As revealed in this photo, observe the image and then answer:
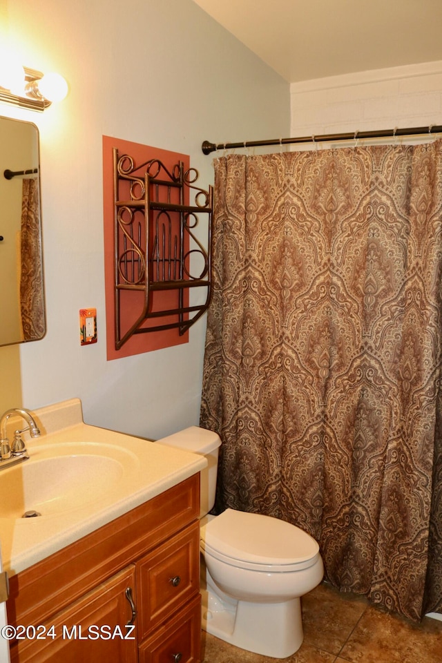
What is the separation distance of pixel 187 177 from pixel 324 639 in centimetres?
196

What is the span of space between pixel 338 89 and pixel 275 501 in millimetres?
2317

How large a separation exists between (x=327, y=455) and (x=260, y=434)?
0.32 m

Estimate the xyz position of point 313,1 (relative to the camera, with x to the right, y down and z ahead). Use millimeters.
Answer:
(374, -1339, 2152)

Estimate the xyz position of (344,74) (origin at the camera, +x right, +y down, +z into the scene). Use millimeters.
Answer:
(707, -1464, 3031)

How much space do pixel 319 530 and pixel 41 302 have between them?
1589 millimetres

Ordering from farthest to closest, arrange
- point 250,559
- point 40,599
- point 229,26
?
point 229,26, point 250,559, point 40,599

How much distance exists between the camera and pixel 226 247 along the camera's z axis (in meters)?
2.44

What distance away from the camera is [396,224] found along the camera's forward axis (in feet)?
6.85

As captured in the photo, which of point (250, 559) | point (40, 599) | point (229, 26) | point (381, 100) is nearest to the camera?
point (40, 599)

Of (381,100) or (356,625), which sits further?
(381,100)

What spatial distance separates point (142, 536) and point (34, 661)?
364 mm

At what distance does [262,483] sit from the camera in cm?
250

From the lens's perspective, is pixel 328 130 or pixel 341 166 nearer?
pixel 341 166

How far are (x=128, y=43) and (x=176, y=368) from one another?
1.28 metres

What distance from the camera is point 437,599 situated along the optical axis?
2.20m

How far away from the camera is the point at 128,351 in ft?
6.71

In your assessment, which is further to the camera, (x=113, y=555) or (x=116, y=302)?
(x=116, y=302)

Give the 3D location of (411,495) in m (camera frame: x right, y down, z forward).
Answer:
(0.76, 0.66, 2.12)

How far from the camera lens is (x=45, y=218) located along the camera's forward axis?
5.39ft

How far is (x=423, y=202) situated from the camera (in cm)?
202

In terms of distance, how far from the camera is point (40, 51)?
1.56m

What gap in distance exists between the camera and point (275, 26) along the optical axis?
2.39m
